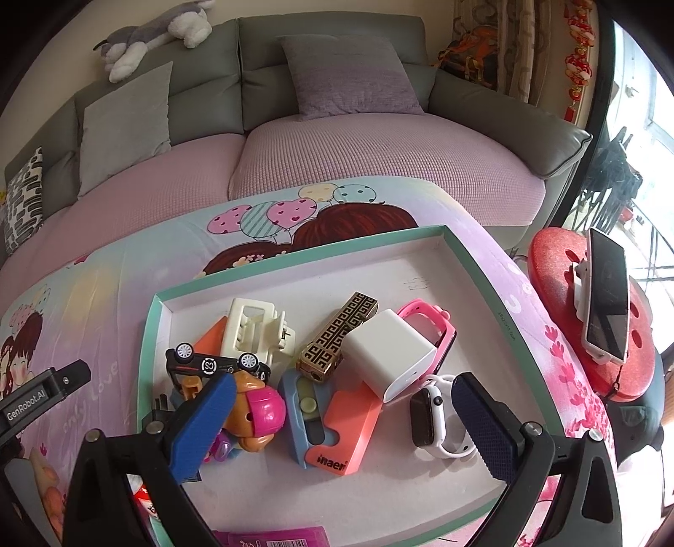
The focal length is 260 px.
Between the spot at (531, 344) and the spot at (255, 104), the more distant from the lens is the spot at (255, 104).
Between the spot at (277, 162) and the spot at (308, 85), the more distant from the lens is the spot at (308, 85).
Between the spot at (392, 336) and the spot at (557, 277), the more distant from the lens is the spot at (557, 277).
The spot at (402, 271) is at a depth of 9.3 in.
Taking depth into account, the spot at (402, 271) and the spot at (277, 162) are 13.8 in apart.
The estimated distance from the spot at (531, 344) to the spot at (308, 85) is 31.9 in.
